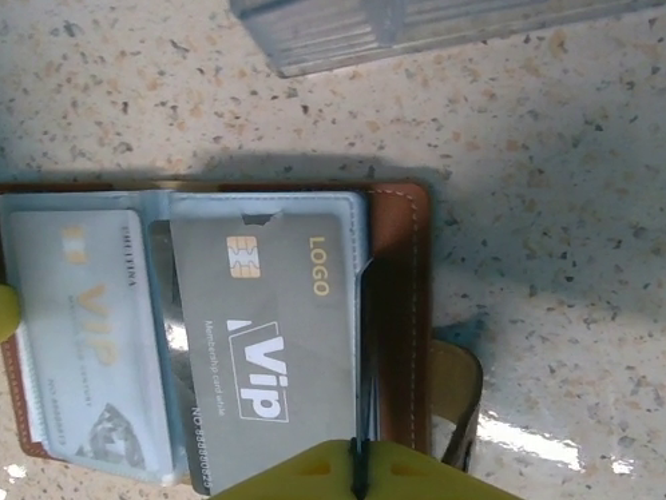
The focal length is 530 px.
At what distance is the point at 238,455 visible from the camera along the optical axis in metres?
0.154

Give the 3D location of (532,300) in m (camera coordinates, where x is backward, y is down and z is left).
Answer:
(-0.127, 0.012, -0.050)

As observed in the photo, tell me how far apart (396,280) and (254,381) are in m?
0.050

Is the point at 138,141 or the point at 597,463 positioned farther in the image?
the point at 138,141

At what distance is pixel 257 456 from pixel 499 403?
7.1cm

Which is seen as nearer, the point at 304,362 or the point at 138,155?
the point at 304,362

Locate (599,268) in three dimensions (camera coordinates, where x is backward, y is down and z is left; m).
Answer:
(-0.120, 0.004, -0.063)

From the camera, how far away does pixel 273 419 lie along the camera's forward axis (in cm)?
14.6

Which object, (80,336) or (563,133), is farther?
(80,336)

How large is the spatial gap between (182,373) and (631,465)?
0.410 feet

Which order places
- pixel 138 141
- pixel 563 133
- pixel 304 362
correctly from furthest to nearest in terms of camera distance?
pixel 138 141
pixel 304 362
pixel 563 133

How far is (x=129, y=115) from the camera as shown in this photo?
16.3 cm

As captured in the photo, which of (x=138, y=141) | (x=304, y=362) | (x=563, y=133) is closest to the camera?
(x=563, y=133)

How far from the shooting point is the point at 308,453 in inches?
3.25

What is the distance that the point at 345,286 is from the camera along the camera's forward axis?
13.1 centimetres

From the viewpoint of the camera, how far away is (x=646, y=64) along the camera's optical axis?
0.358 feet

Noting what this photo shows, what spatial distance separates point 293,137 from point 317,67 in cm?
1.9

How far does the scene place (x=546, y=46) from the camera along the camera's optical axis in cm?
11.6

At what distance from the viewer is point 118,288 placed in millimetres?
159

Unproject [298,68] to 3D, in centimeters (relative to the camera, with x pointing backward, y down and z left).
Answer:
(-13.9, -4.7, 0.9)

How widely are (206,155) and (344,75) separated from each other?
0.155ft

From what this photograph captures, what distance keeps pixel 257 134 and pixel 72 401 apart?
0.111 meters

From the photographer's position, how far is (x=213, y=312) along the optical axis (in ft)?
0.480
